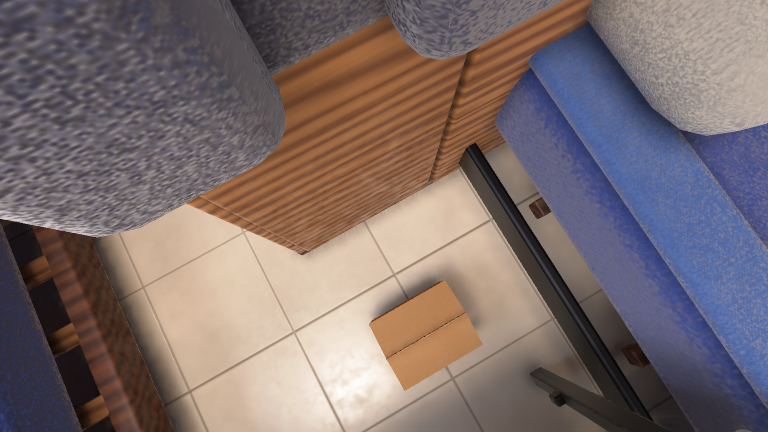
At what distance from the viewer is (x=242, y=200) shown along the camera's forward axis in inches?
23.18

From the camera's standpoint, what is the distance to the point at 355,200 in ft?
3.011

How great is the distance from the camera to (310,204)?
0.773m

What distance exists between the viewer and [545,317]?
120.6cm

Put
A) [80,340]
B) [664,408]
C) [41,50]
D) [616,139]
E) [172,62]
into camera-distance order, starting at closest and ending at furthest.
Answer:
[41,50]
[172,62]
[616,139]
[80,340]
[664,408]

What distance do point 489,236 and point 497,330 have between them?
10.57 inches

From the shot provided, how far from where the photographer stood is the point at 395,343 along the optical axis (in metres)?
1.010

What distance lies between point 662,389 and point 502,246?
0.573 m

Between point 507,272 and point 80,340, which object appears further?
point 507,272

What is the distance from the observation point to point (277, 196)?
0.646m

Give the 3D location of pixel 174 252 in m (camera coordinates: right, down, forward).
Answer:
(-0.624, 0.109, 1.264)

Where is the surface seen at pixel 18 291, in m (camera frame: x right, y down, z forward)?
(-0.787, 0.163, 0.915)

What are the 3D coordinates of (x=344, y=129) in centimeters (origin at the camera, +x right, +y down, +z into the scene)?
(-5.1, -11.2, 55.1)

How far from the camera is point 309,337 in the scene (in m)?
1.210

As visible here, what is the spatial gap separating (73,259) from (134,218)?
982mm

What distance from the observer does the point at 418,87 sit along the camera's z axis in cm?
55.3

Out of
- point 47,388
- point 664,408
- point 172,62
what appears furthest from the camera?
point 664,408

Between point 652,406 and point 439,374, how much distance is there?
0.582 m

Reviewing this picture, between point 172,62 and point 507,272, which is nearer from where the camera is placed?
point 172,62

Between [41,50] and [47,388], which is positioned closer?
[41,50]

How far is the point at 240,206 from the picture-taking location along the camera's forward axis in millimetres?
605

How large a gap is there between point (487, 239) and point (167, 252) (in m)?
0.950

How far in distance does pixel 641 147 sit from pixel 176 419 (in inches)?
50.75
